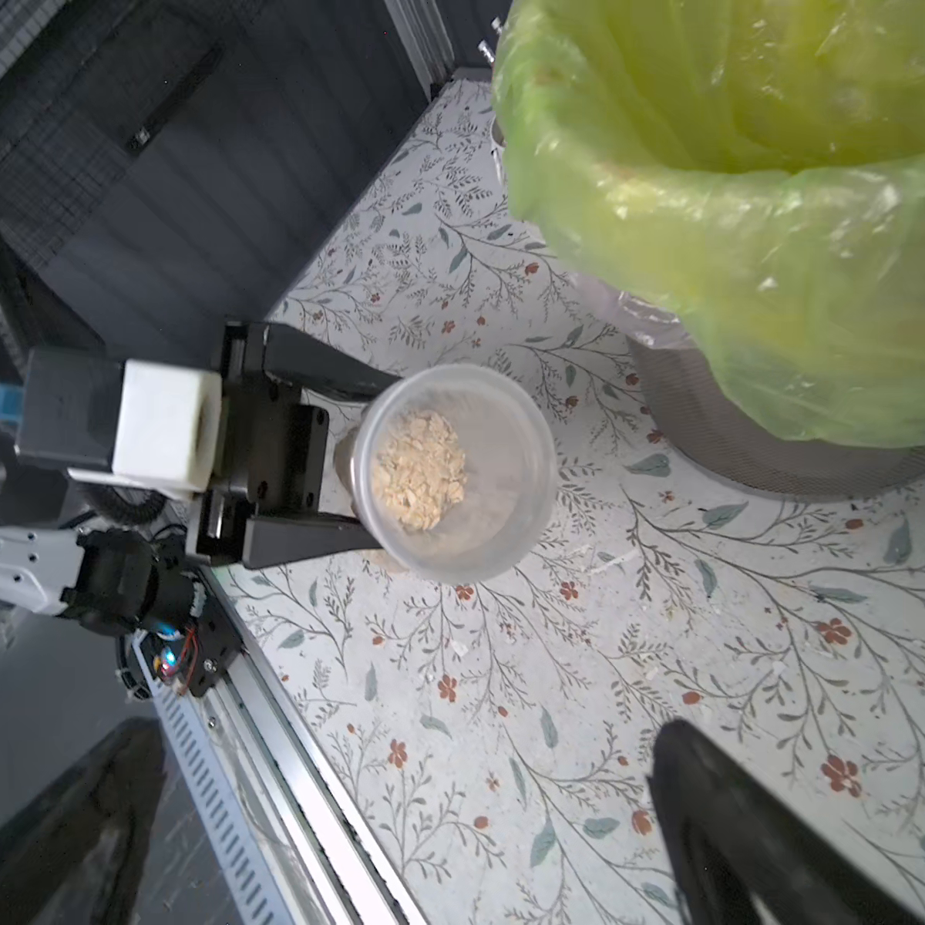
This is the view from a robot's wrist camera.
Vertical misalignment, gripper frame, to the yellow-green bag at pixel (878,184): how much and which way?
A: up 8.6 centimeters
B: down 8.6 centimeters
=> A
What left-right shift would put the TCP in line with the yellow-green bag?
A: left 12.0 centimeters
B: right 12.0 centimeters
=> B
What is the projected distance from the fingertips to the yellow-green bag along the approach direction?
A: 5.6 centimeters
B: 13.8 centimeters
C: 8.8 centimeters
D: 3.6 centimeters
=> C
